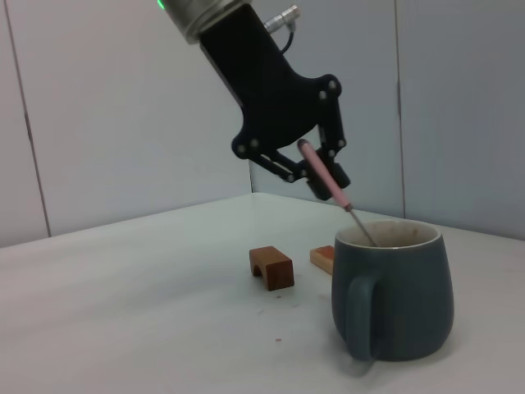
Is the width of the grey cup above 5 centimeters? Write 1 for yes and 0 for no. 1
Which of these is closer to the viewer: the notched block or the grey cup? grey cup
